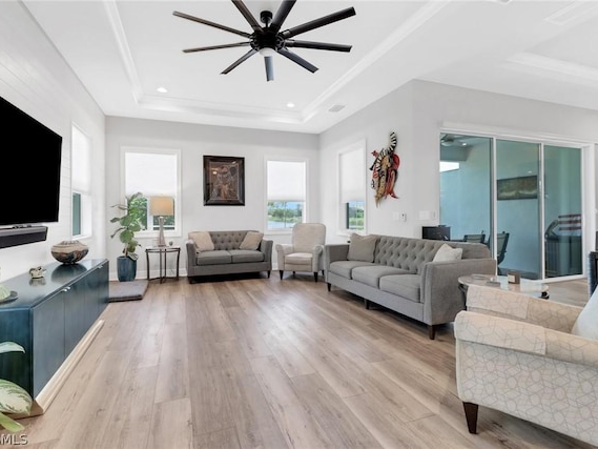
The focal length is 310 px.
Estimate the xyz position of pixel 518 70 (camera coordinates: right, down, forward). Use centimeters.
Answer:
(281, -197, 412)

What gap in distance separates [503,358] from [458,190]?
368cm

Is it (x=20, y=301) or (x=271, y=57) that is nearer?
(x=20, y=301)

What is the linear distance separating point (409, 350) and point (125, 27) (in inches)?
162

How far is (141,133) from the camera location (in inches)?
223

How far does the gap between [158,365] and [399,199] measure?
3628 mm

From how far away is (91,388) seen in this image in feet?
6.64

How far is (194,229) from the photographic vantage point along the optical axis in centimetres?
607

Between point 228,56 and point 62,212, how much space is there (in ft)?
8.70

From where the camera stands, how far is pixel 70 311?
2257 millimetres

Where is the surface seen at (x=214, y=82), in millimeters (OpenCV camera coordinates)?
(-1239, -2078, 4539)

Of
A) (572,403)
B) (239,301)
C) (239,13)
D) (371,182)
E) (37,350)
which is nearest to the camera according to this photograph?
(572,403)

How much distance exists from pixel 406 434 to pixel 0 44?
3.70 meters

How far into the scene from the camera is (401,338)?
9.56 ft

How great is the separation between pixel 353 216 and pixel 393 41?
10.2 ft

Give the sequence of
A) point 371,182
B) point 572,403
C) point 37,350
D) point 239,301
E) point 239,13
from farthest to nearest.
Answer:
point 371,182 > point 239,301 > point 239,13 > point 37,350 > point 572,403

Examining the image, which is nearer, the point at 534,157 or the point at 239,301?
the point at 239,301

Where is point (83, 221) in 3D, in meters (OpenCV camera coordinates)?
(-3.12, -0.05, 4.42)

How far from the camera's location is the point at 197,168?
19.8 ft

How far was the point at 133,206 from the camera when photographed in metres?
5.32

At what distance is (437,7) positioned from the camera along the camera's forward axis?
283 centimetres

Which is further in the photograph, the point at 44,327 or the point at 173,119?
the point at 173,119

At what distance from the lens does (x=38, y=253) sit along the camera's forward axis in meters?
2.84
